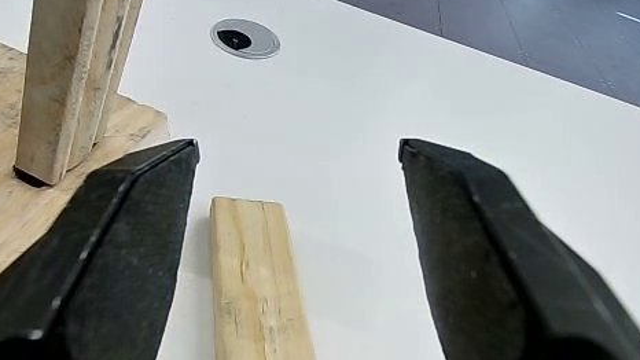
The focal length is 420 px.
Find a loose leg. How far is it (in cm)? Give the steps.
Pixel: (260, 308)
Endpoints: (215, 315), (304, 311)
Apparent size = √((304 - 215)² + (315 - 311)²) = 89 px
Actual size ≈ 3.5 cm
Depth = focal length · actual size / apparent size = 420 · 3.5 / 89 = 16.5 cm
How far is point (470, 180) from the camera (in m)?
0.072
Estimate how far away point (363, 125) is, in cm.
30.6
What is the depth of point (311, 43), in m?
0.373
